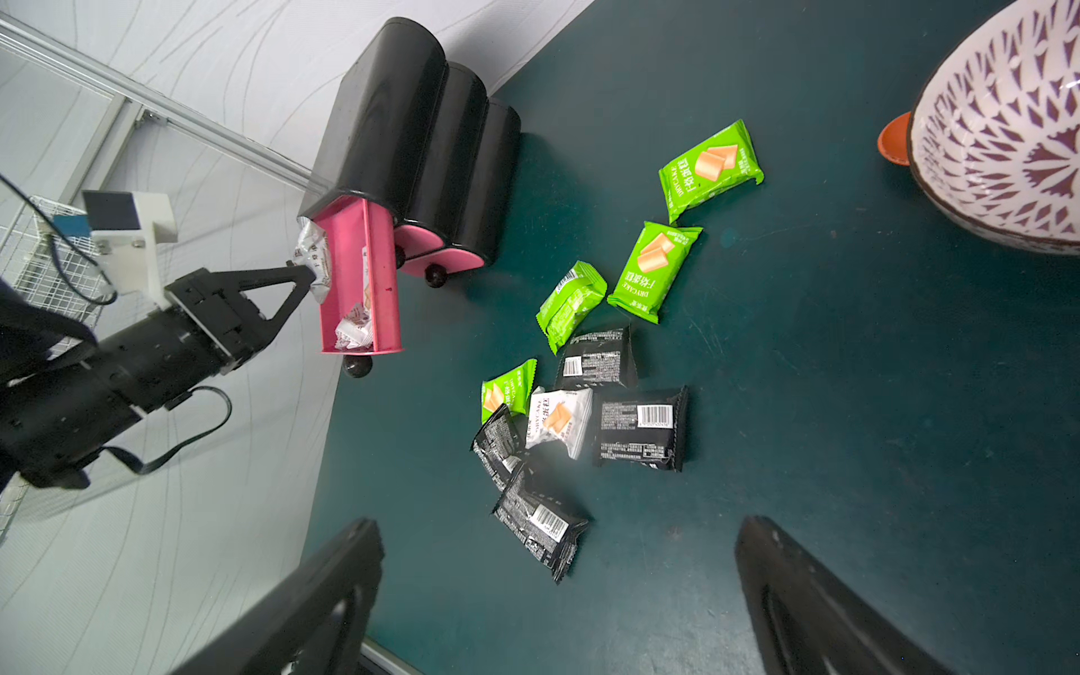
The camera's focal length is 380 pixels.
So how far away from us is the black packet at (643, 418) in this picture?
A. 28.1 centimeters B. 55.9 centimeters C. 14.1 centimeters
A
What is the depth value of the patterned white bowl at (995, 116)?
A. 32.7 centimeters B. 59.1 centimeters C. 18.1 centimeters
C
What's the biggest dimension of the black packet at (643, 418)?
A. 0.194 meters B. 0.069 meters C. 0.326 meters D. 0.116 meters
B
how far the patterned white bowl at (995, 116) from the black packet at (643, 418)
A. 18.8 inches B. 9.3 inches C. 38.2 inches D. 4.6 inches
B
